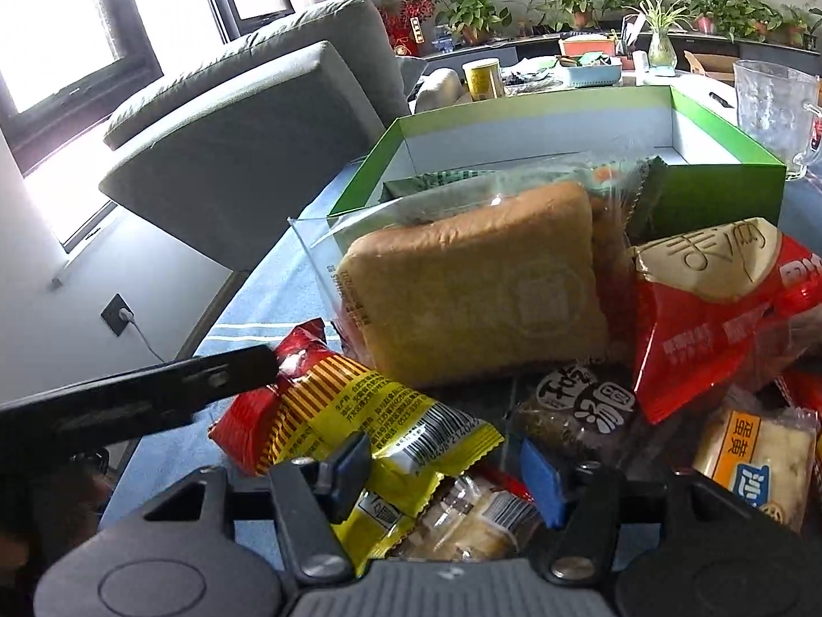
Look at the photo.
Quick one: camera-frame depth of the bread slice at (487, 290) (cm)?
Somewhere near 16.0 centimetres.
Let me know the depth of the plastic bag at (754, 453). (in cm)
I'd say 10.7 centimetres.
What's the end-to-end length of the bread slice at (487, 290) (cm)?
Around 9.9 centimetres, longest side.
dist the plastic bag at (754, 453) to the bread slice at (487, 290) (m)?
Somewhere around 0.112 metres.
